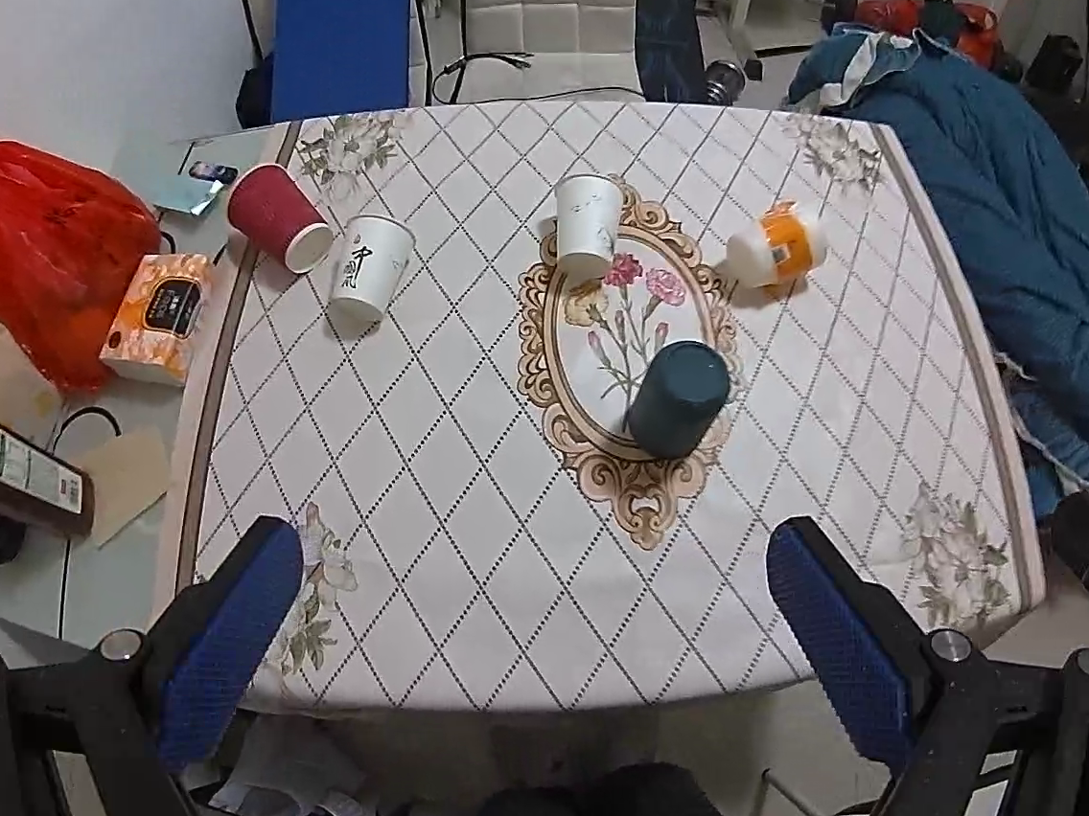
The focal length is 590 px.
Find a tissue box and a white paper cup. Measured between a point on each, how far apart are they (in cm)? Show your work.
Tissue box: pixel (146, 346), depth ≈ 49.9 cm
White paper cup: pixel (375, 256), depth ≈ 53.5 cm
Difference across the image ≈ 25.3 cm
Depth difference = 53.5 − 49.9 = 3.6 cm
Total distance = √(difference across the image² + depth difference²) = √(25.3² + 3.6²) = 25.6 cm
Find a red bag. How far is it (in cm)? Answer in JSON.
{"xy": [45, 238], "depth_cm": 45.2}
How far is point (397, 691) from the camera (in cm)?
40.7
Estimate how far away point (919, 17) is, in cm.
175.2
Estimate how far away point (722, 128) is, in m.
0.70
